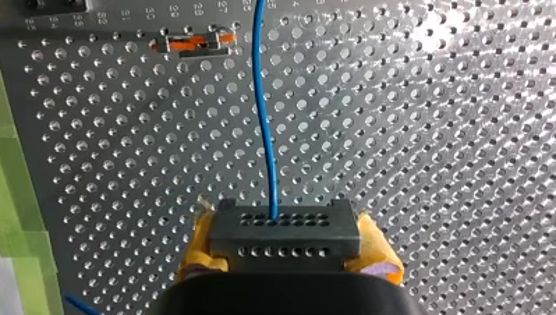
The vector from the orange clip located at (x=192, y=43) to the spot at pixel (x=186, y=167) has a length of 7.9 inches.
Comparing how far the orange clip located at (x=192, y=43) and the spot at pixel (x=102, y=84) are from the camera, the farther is the spot at pixel (x=102, y=84).
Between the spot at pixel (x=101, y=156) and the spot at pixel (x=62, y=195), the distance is 2.2 inches.
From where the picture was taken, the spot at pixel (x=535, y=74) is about 14.6 inches away.
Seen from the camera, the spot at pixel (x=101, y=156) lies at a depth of 15.0 inches.
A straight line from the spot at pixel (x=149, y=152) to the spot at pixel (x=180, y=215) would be 2.6 inches long.
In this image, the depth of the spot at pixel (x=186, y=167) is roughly 15.3 inches.
